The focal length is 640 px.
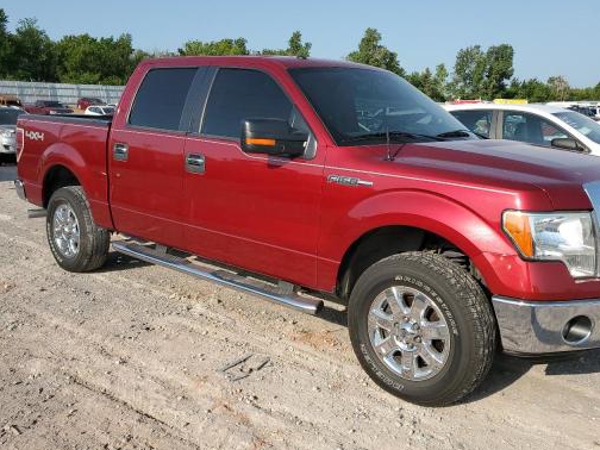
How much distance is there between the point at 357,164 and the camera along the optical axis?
3824 mm

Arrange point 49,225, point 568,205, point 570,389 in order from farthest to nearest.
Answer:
point 49,225 → point 570,389 → point 568,205

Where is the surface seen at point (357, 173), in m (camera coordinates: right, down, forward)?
(0.35, -0.31, 3.80)

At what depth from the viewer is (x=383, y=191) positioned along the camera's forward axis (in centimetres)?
368

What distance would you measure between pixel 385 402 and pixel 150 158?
274cm

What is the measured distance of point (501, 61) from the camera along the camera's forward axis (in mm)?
75110

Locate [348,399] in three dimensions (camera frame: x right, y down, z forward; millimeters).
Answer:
(284, 1027, 3724)

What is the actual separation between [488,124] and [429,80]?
190ft

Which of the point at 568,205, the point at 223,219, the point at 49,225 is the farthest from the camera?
the point at 49,225

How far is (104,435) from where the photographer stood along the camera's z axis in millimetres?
3280

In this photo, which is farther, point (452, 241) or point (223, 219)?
point (223, 219)

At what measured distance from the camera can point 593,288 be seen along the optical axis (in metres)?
3.23

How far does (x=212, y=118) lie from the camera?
4790 millimetres

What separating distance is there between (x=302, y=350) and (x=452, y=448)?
57.9 inches

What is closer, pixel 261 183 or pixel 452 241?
pixel 452 241

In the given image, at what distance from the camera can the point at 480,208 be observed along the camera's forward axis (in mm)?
3302

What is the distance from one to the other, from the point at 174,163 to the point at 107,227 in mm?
1301

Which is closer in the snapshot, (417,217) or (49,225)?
(417,217)

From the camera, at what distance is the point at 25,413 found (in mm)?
3499

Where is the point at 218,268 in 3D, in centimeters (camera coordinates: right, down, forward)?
(-73, 39, 571)

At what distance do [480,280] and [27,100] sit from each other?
2274 inches

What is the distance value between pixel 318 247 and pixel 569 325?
156 cm

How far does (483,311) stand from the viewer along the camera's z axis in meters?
3.31
